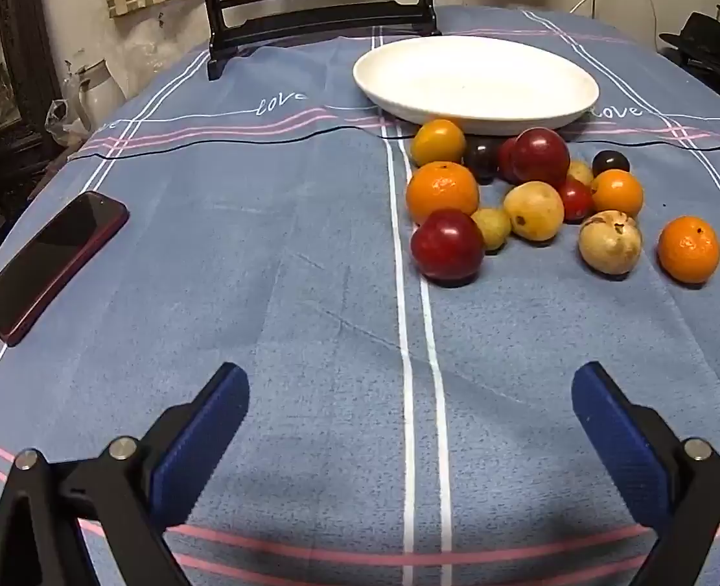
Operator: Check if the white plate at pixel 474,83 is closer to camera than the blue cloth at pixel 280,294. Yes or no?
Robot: no
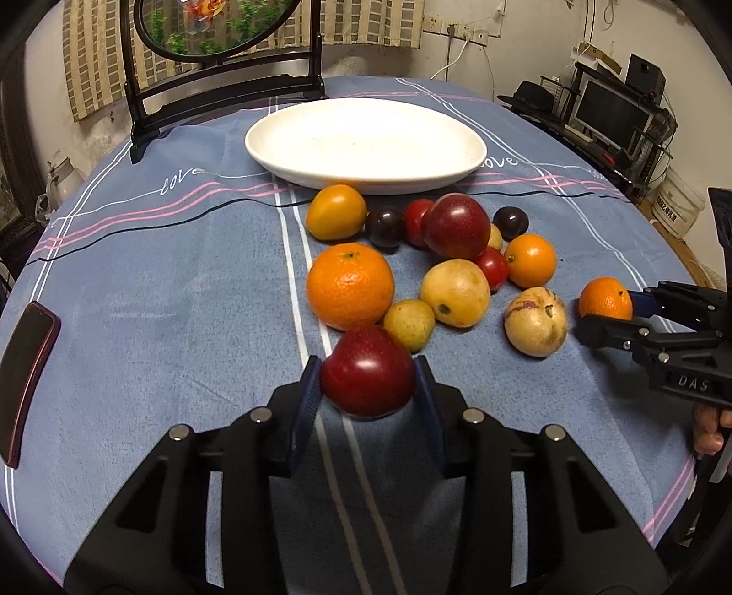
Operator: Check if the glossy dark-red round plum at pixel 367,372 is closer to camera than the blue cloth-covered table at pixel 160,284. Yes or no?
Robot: yes
